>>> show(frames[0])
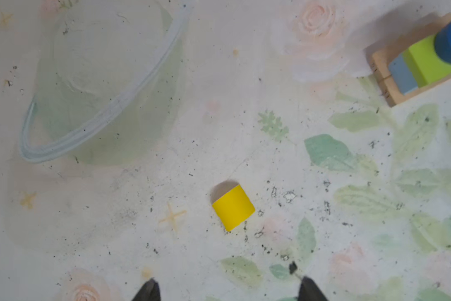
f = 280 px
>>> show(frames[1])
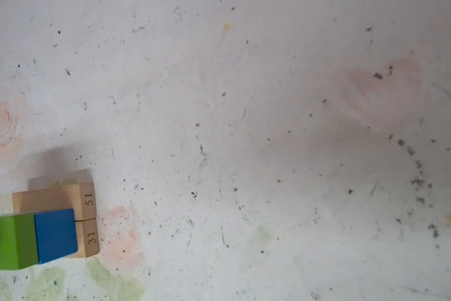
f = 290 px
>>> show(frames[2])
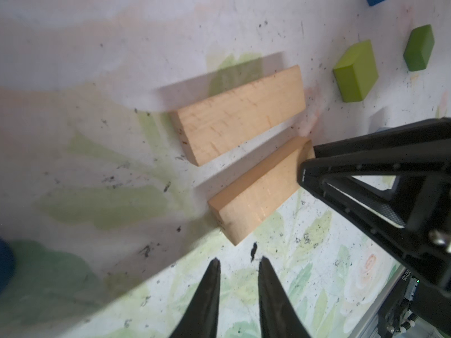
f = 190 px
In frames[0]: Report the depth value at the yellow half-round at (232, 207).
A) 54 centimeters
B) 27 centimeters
B
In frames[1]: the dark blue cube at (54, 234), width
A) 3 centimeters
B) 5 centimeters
A
